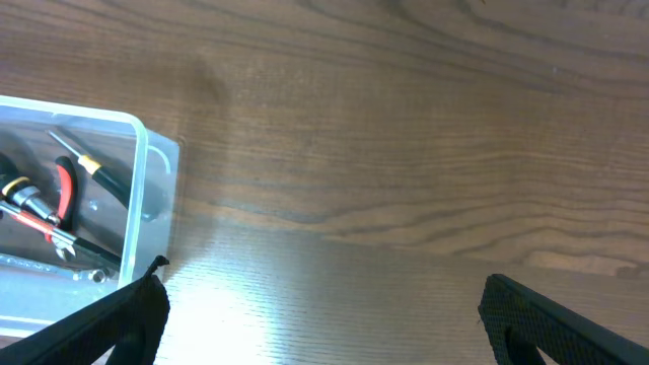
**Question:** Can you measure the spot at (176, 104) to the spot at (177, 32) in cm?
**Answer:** 8.0 cm

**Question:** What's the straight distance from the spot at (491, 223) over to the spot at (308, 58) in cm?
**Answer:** 26.9 cm

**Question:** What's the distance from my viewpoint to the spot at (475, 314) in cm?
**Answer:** 35.5 cm

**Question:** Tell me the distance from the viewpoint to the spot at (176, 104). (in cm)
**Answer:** 36.0 cm

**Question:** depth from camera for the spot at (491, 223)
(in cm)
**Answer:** 35.6 cm

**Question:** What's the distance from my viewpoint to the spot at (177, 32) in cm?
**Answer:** 36.1 cm

